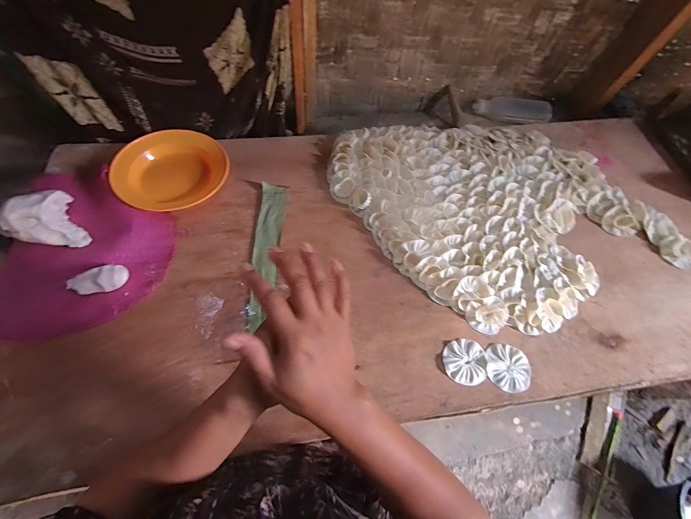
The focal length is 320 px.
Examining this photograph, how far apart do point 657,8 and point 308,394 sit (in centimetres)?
116.1

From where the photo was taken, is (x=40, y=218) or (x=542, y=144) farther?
(x=542, y=144)

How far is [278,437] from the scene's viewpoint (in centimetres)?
47.9

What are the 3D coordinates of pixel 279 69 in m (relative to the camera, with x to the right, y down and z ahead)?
(-0.135, -0.389, 0.651)

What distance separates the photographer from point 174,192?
2.309 feet

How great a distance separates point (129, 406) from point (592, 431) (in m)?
1.753

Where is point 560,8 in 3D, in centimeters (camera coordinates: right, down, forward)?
(52.4, -61.3, 78.4)

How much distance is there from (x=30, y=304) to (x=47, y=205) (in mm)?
166

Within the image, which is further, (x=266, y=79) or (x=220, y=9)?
(x=266, y=79)

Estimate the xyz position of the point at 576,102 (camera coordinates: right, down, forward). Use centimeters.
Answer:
(70.5, -47.9, 98.3)

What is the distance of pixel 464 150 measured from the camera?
2.496 ft

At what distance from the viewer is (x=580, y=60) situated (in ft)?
3.001

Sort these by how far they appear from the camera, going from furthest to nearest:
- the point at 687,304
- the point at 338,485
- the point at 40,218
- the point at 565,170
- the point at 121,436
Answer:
1. the point at 565,170
2. the point at 687,304
3. the point at 40,218
4. the point at 121,436
5. the point at 338,485

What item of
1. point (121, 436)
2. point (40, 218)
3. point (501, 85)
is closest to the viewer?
point (121, 436)

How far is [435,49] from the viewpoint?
33.11 inches

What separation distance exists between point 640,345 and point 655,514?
4.112 feet

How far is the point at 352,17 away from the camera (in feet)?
2.431

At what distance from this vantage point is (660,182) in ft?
2.591

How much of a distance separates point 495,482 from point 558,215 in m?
1.166

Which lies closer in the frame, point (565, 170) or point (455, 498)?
point (455, 498)

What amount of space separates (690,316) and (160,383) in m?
0.975

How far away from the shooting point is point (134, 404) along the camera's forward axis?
1.574 ft

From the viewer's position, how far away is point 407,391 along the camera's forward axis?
0.533 metres
